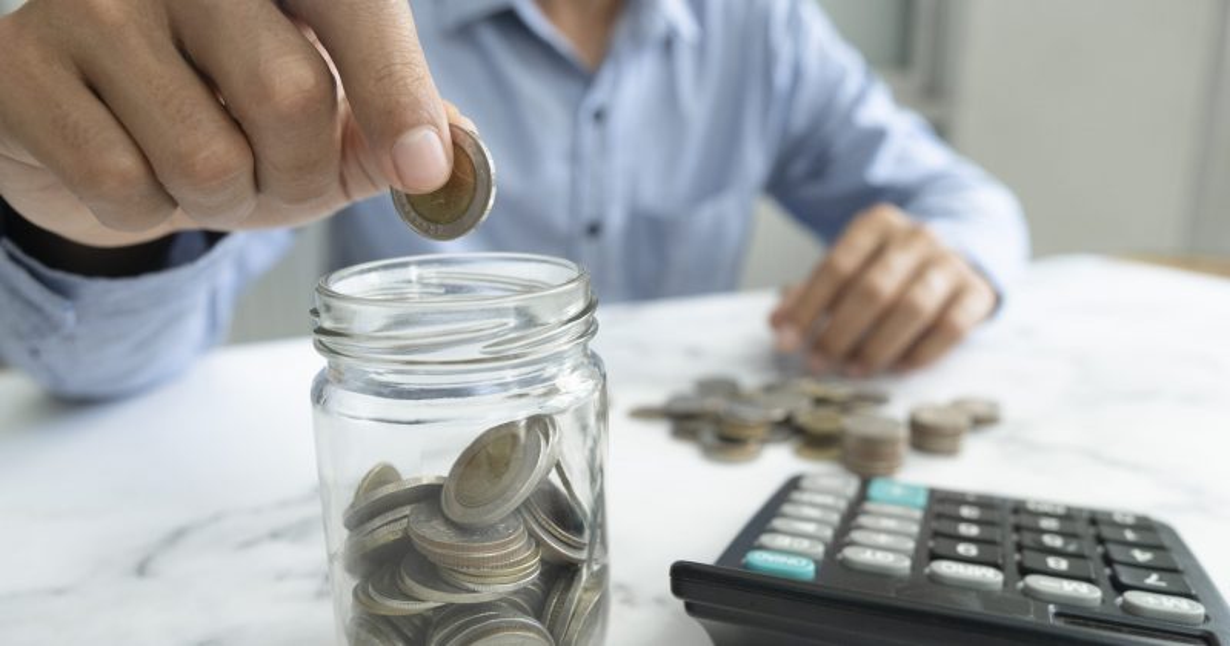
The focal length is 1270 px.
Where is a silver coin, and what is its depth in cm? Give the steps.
Pixel: (454, 194)
Opposite edges: (422, 234), (486, 148)
Size in the image = sqrt((486 - 422)^2 + (234 - 148)^2) = 107 px
Physical size ≈ 2.6 cm
Depth = focal length * physical size / size in the image = 1270 * 2.6 / 107 = 30.9 cm
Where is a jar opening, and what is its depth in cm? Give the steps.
Pixel: (454, 309)
Opposite edges: (312, 316), (595, 300)
Size in the image = sqrt((595 - 312)^2 + (316 - 300)^2) = 283 px
Physical size ≈ 6.3 cm
Depth = focal length * physical size / size in the image = 1270 * 6.3 / 283 = 28.3 cm
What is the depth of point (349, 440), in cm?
29.5
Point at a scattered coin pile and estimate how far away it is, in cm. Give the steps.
Pixel: (817, 420)
Opposite edges: (632, 411), (998, 420)
Size in the image = sqrt((998 - 632)^2 + (420 - 411)^2) = 366 px
Physical size ≈ 12.3 cm
Depth = focal length * physical size / size in the image = 1270 * 12.3 / 366 = 42.7 cm
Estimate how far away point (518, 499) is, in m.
0.273
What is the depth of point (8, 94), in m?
0.304
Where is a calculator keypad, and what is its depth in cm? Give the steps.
Pixel: (974, 548)
Opposite edges: (771, 520), (1181, 576)
Size in the image = sqrt((1181 - 771)^2 + (576 - 520)^2) = 414 px
Physical size ≈ 10.2 cm
Depth = focal length * physical size / size in the image = 1270 * 10.2 / 414 = 31.3 cm
